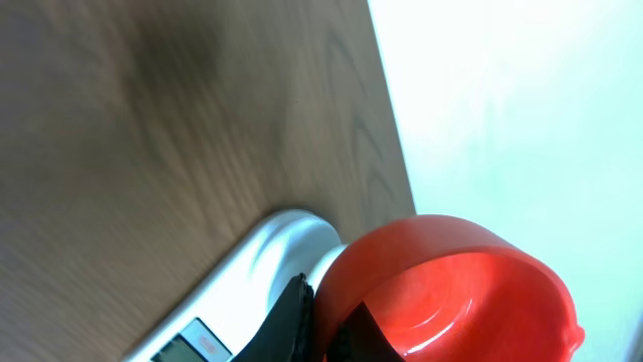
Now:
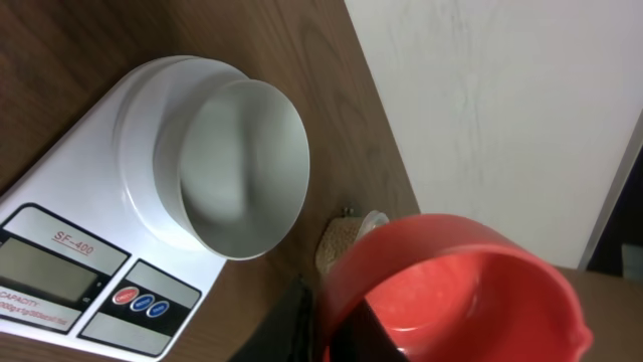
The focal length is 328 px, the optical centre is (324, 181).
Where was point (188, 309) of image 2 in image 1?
out of view
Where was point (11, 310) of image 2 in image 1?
out of view
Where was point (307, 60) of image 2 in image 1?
[368, 198]
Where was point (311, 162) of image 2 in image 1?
hidden
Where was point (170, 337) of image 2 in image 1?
out of view
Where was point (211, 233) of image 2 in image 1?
hidden
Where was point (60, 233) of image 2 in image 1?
[202, 336]
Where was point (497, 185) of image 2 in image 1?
hidden
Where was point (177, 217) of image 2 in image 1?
hidden
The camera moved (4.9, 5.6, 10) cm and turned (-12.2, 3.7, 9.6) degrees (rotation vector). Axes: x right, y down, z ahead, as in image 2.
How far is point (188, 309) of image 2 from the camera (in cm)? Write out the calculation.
In image 1: out of view, so can't triangulate
Depth ≈ 26.1 cm
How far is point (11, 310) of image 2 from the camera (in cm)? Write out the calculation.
In image 1: out of view, so can't triangulate
Depth ≈ 17.2 cm
